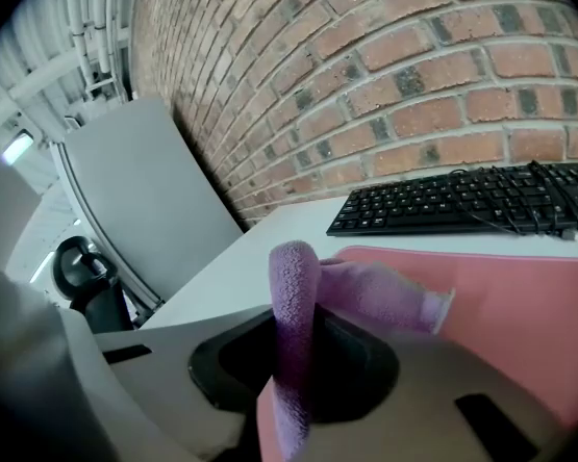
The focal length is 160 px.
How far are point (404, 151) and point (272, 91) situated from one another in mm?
304

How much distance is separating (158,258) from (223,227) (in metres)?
0.314

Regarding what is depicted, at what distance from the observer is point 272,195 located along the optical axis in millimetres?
541

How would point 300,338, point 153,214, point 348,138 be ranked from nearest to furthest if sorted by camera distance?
point 300,338 → point 348,138 → point 153,214

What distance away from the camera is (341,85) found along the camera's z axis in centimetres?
20.1

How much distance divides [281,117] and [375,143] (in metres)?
0.219

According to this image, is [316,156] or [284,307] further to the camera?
[316,156]

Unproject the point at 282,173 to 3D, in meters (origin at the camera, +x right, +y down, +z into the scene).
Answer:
(-0.019, -0.167, 0.438)

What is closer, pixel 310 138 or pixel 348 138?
pixel 348 138

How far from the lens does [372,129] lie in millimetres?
221

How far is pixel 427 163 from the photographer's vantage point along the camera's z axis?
0.193m

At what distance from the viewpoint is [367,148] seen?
249mm

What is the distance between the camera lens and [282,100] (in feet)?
0.933

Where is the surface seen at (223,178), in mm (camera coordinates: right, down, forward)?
(-320, -253, 715)

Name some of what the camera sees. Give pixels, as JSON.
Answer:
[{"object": "purple cloth", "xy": [381, 292]}]

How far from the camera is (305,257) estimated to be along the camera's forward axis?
0.318 feet

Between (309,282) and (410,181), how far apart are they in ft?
0.770

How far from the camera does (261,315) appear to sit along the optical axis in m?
0.084
